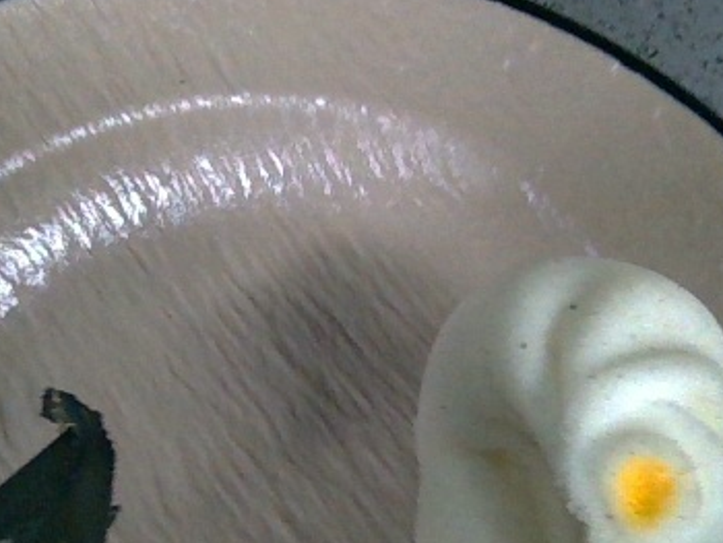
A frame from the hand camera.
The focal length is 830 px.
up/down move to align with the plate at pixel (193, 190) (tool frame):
Up: 0.004 m.
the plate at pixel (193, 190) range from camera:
0.157 m.
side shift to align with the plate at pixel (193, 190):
Left: 0.033 m.
